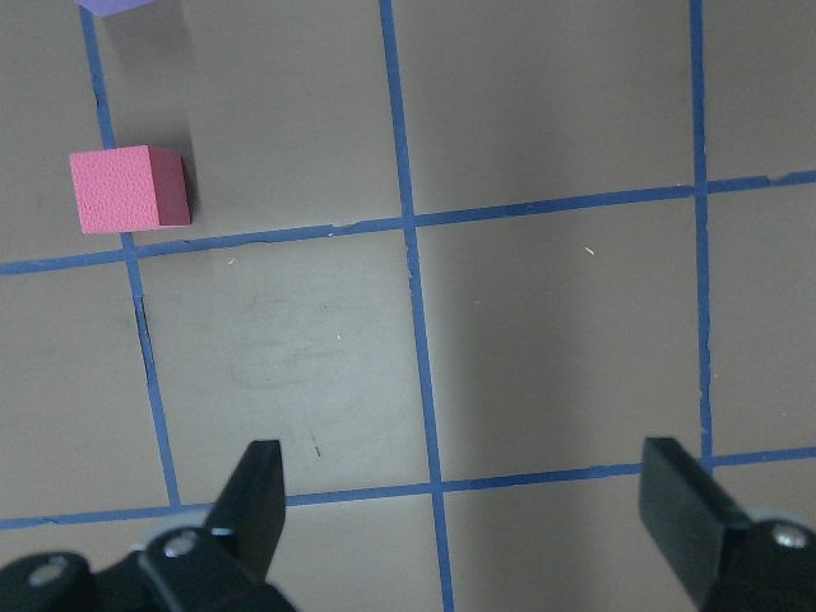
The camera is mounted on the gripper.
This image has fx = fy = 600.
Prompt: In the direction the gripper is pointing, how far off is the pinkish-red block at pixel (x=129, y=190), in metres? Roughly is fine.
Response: About 0.30 m, forward only.

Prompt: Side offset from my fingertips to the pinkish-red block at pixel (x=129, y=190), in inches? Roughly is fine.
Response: It comes to 9 in left.

